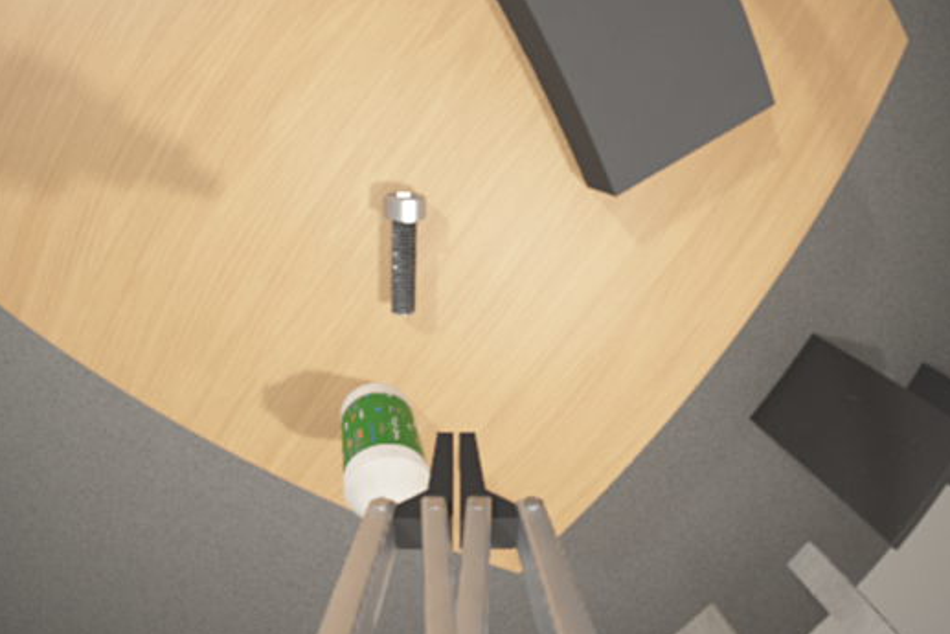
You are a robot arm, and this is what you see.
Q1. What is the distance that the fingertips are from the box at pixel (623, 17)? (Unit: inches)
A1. Around 12.2 in to the box at pixel (623, 17).

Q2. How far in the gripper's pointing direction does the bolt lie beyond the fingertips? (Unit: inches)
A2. Close to 8.0 in.

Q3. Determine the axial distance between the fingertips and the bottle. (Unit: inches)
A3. Estimated 5.5 in.

